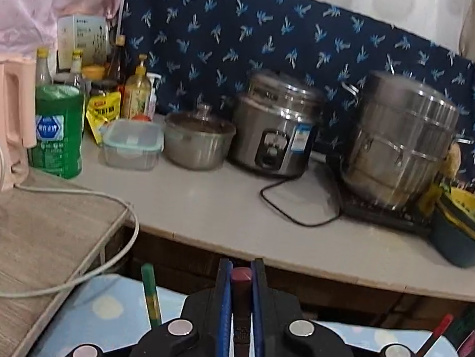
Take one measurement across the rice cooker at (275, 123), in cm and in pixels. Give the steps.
True size ≈ 22.6 cm
Opposite edges: (234, 114), (316, 133)
Apparent size = √((316 − 234)² + (133 − 114)²) = 84 px
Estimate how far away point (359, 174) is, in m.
0.751
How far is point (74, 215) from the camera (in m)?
0.467
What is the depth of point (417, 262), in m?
0.641
